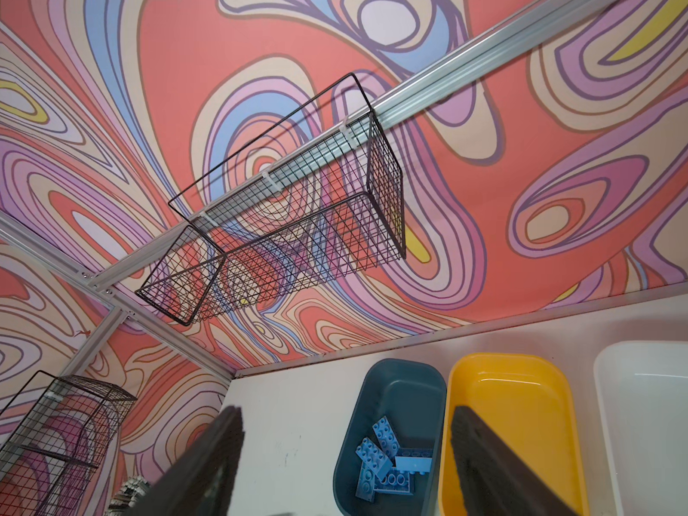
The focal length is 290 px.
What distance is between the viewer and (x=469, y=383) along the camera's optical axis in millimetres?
512

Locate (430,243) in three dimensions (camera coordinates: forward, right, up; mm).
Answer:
(513, 153, 24)

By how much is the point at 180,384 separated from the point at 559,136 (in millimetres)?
1020

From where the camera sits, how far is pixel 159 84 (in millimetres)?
412

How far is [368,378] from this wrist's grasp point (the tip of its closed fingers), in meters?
0.517

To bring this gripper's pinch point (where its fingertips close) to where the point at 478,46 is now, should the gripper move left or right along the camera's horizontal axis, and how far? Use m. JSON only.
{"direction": "right", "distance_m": 0.140}

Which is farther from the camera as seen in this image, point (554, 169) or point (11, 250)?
point (11, 250)

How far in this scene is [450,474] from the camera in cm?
42.0

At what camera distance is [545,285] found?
52.7 cm

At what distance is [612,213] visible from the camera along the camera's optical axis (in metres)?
0.421

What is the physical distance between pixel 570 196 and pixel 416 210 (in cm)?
21.5

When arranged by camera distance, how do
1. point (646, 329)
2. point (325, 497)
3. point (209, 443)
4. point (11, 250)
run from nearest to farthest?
point (209, 443), point (646, 329), point (325, 497), point (11, 250)

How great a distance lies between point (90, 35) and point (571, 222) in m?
0.727

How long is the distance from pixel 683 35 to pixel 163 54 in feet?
1.949

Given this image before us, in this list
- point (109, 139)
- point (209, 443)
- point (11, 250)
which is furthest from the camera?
point (11, 250)

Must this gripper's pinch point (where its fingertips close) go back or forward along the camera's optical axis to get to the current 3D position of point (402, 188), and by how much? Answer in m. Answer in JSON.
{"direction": "forward", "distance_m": 0.270}

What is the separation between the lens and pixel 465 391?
506mm

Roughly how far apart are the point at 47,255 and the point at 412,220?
0.823 m

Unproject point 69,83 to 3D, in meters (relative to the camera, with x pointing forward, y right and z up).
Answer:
(0.430, -0.412, 0.247)

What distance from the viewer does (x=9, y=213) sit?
630 mm

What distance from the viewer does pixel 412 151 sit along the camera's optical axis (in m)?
0.415

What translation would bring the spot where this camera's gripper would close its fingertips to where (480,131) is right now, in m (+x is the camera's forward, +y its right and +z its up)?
(0.288, 0.182, 0.207)

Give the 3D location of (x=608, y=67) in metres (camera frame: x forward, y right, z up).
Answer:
(0.317, 0.290, 0.195)

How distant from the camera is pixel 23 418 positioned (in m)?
0.569

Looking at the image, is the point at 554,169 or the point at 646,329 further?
the point at 646,329

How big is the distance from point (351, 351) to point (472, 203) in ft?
1.542
